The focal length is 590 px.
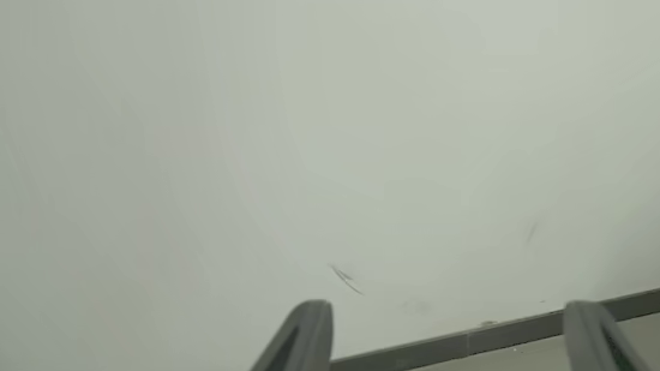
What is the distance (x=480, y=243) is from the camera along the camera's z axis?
0.818 m

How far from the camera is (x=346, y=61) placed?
28.43 inches

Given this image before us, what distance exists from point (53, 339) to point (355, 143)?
18.53 inches

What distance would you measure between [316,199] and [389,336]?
24.8 centimetres

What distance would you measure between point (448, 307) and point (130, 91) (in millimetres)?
499

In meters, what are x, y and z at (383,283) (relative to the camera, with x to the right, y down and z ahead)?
(0.075, 0.140, 0.833)

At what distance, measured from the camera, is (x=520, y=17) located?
0.709 m

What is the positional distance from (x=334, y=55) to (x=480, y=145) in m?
0.216

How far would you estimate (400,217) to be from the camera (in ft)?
2.612

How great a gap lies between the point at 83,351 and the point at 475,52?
0.644 m

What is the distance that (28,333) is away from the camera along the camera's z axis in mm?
818

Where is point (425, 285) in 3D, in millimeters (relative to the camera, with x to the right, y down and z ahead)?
(137, 144, 838)

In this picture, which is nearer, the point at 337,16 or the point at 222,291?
the point at 337,16

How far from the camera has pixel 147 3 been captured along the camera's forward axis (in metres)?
0.695

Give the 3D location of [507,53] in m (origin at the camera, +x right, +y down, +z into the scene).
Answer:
(0.218, -0.165, 0.723)

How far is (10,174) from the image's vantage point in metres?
0.748

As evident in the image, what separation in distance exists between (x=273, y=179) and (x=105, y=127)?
19.0 centimetres

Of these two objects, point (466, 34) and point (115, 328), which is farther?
point (115, 328)

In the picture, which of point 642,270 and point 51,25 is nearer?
point 51,25

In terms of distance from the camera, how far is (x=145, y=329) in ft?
2.720

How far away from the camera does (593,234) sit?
828mm
